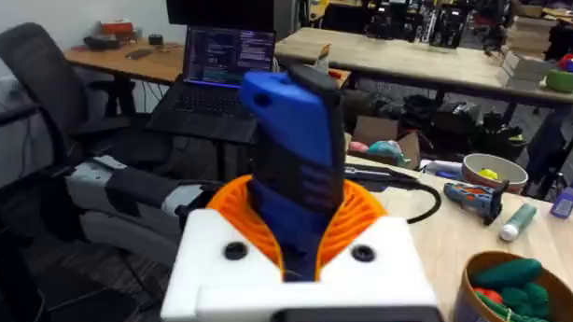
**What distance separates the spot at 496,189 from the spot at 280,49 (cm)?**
177.6 centimetres

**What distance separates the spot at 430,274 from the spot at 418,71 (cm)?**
166.3 centimetres

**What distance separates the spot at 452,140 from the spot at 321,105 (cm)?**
245.8 centimetres

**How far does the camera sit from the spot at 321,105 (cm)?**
15.1 centimetres

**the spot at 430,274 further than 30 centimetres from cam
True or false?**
True

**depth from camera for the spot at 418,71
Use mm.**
1985 millimetres

